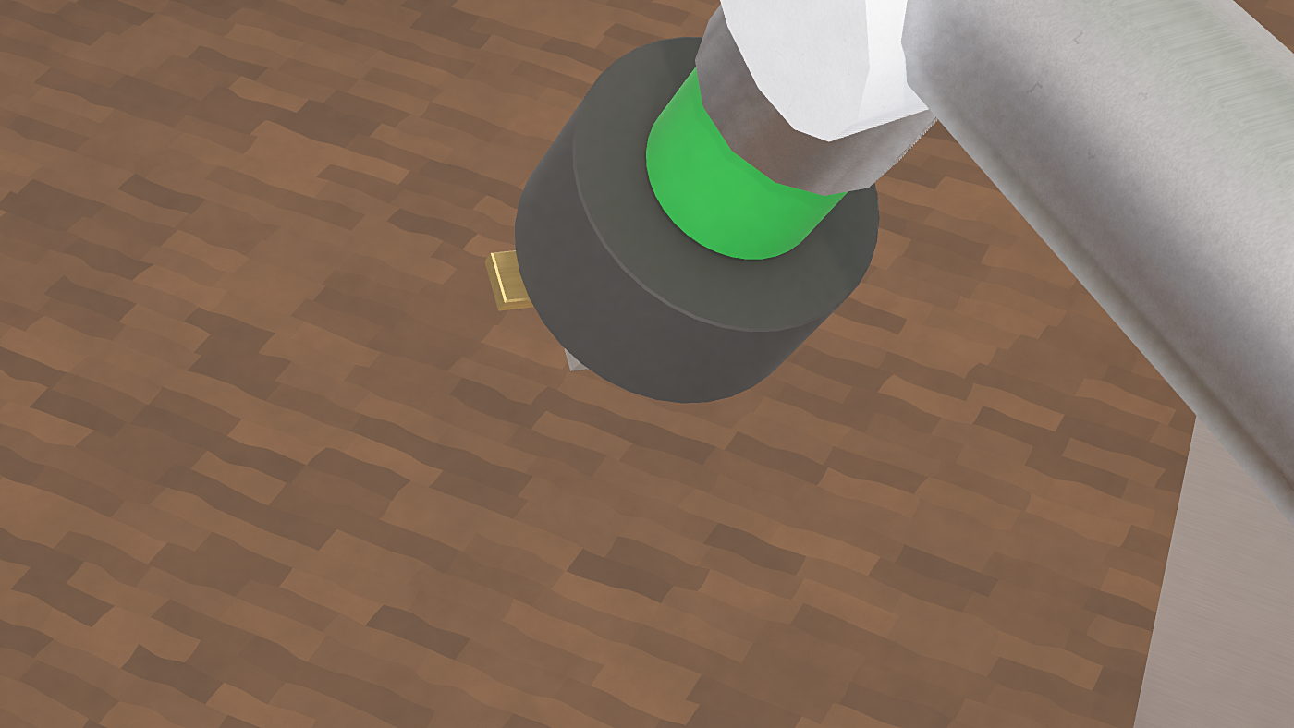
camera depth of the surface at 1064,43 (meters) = 0.4
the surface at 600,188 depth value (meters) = 0.6
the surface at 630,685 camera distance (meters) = 1.7
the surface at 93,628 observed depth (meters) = 1.8
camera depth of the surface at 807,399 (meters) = 1.9
